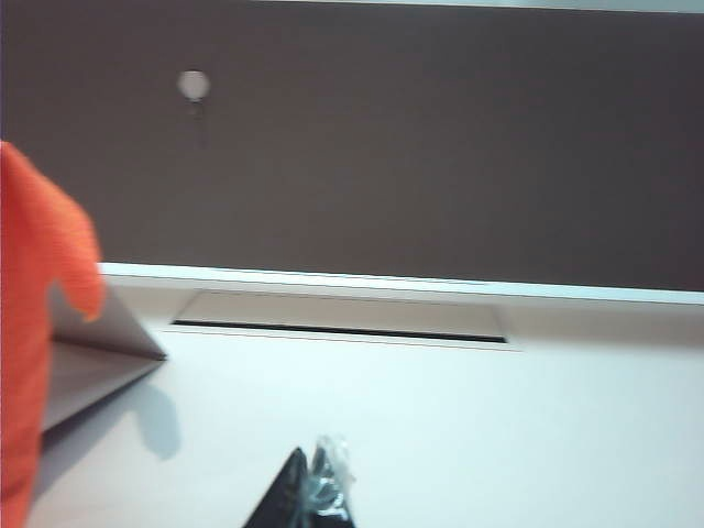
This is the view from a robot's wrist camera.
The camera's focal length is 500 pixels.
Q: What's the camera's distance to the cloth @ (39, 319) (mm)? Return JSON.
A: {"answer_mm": 317}
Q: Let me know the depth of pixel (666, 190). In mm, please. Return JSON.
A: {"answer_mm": 598}
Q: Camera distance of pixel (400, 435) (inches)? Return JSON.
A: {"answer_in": 15.5}
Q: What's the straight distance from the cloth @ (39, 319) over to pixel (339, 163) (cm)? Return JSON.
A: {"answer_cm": 37.5}
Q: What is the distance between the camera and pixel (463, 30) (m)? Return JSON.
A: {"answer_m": 0.547}
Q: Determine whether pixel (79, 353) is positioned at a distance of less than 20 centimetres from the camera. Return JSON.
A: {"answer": false}
